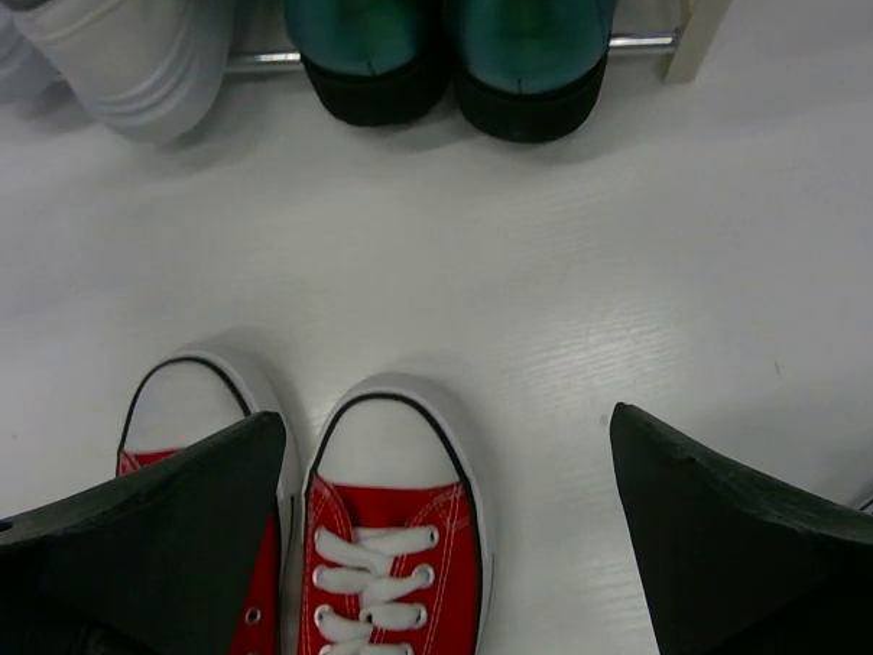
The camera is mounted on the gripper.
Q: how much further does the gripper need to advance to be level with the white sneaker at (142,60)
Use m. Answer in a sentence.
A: The forward distance from the fingertips along the tool axis to the white sneaker at (142,60) is 0.185 meters.
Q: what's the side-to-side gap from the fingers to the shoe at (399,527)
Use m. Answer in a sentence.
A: The lateral shift required before the jaws line up with the shoe at (399,527) is 0.023 meters to the left.
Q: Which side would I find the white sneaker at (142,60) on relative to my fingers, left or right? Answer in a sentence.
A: To center on the white sneaker at (142,60), the arm must translate left.
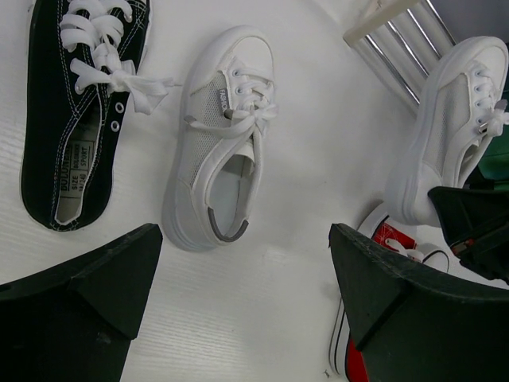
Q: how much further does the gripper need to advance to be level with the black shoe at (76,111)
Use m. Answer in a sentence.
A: The forward distance from the fingertips along the tool axis to the black shoe at (76,111) is 0.098 meters.
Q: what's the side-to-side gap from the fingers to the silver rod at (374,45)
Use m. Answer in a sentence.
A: The lateral shift required before the jaws line up with the silver rod at (374,45) is 0.187 meters to the right.
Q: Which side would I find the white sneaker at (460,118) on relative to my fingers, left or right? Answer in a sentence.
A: To center on the white sneaker at (460,118), the arm must translate right.
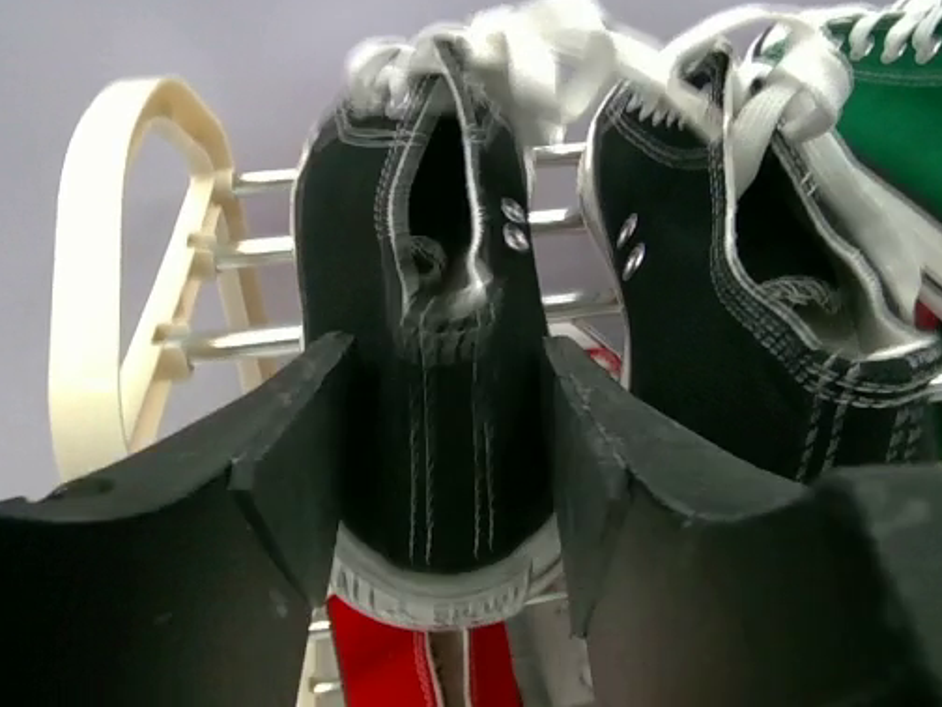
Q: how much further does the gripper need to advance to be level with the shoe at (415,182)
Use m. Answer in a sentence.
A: The forward distance from the fingertips along the tool axis to the shoe at (415,182) is 0.031 meters.
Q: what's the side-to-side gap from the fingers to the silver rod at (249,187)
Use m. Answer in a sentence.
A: The lateral shift required before the jaws line up with the silver rod at (249,187) is 0.093 meters to the left.
